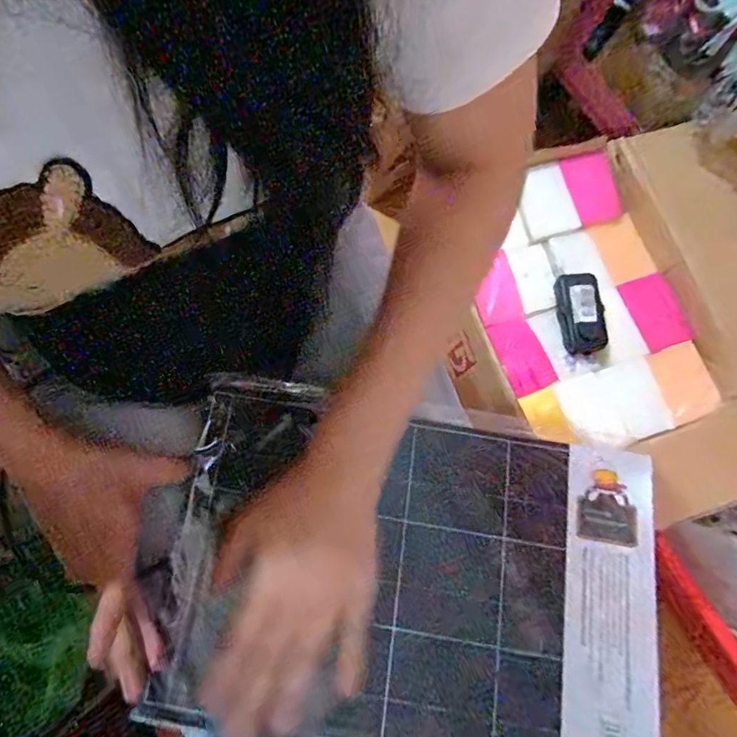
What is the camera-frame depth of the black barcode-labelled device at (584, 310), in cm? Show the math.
Opposite edges: (574, 273), (587, 357)
Actual size across the line of sight ~ 11.0 cm
Size in pixels = sqrt((587 - 574)**2 + (357 - 273)**2) = 85 px
Focal length ~ 490 px
Depth = focal length * actual size / size in pixels = 490 * 11.0 / 85 = 63.4 cm
